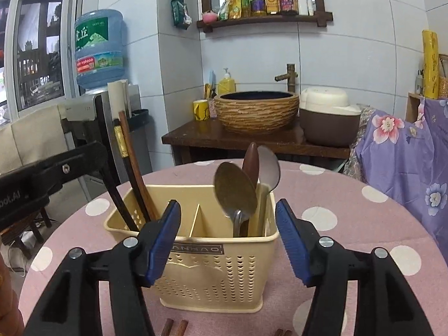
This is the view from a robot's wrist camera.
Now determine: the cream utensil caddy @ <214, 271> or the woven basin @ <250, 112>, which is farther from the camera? the woven basin
